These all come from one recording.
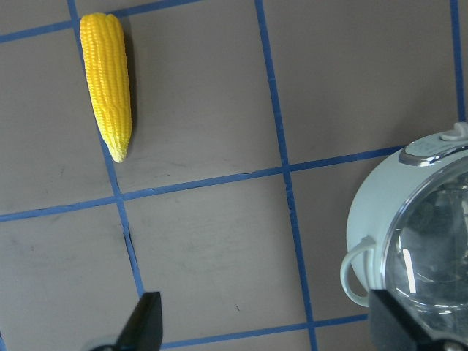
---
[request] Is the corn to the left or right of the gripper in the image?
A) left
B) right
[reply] A) left
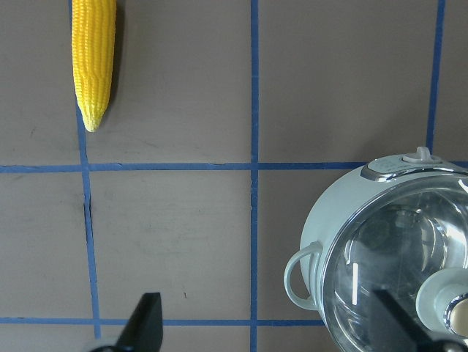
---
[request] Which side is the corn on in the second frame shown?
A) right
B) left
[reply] B) left
